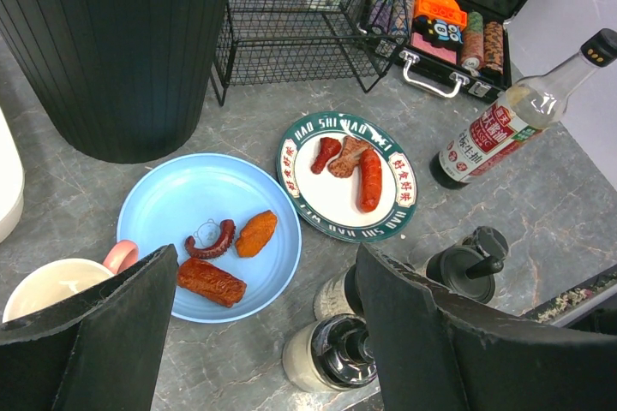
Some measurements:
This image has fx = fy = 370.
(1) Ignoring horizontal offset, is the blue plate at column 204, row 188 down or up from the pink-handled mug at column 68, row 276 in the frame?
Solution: up
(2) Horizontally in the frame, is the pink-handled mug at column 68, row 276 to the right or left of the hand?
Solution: left
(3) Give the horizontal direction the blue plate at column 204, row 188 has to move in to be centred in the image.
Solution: right
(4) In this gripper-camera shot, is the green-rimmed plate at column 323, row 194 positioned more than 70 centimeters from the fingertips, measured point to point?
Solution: nope
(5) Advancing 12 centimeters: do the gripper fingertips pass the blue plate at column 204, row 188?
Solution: nope
